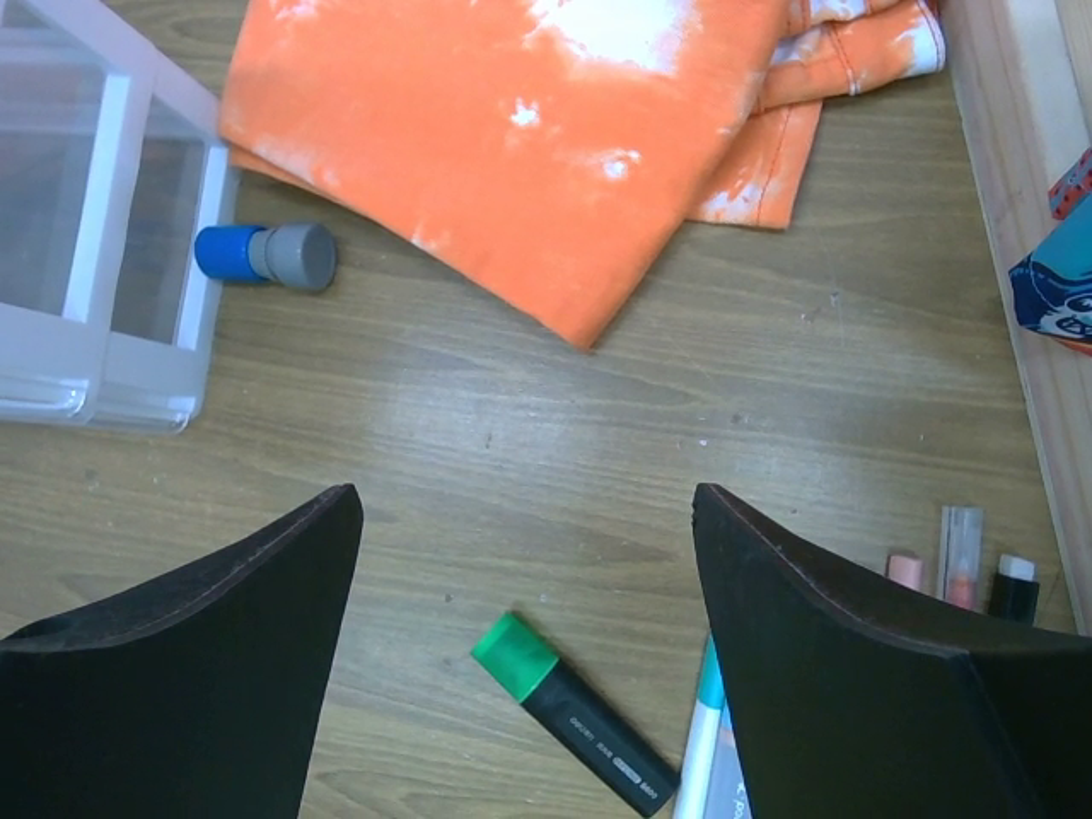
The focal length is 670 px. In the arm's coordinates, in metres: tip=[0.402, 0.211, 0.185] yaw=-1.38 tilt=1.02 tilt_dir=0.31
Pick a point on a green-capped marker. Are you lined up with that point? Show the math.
Green-capped marker: at (572, 707)
Where the gripper would land if lowered vertically: (604, 503)
Gap right in the image ≈ -0.014 m
Gap up in the image ≈ -0.088 m
Image right, in the arm's axes = (cos(yaw), sin(yaw)) = (cos(-1.38), sin(-1.38)) = (0.190, -0.982)
Image up, in the arm's axes = (-sin(yaw), cos(yaw)) = (0.982, 0.190)
Move = gap right · image right + gap up · image up = -0.014 · (0.190, -0.982) + (-0.088) · (0.982, 0.190) = (-0.089, -0.003) m
New position = tip + move = (0.402, 0.211) + (-0.089, -0.003) = (0.313, 0.208) m
Length of the move = √((-0.089)² + (-0.003)²) = 0.089 m
Lined up (within 0.02 m)? 0.089 ≥ 0.02, so no
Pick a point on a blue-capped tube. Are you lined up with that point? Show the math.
Blue-capped tube: at (265, 255)
Where the gripper would land if lowered vertically: (604, 503)
Gap right in the image ≈ -0.157 m
Gap up in the image ≈ 0.119 m
Image right, in the arm's axes = (cos(yaw), sin(yaw)) = (cos(-1.38), sin(-1.38)) = (0.190, -0.982)
Image up, in the arm's axes = (-sin(yaw), cos(yaw)) = (0.982, 0.190)
Move = gap right · image right + gap up · image up = -0.157 · (0.190, -0.982) + 0.119 · (0.982, 0.190) = (0.087, 0.177) m
New position = tip + move = (0.402, 0.211) + (0.087, 0.177) = (0.489, 0.388) m
Length of the move = √(0.087² + 0.177²) = 0.197 m
Lined up (within 0.02 m)? 0.197 ≥ 0.02, so no
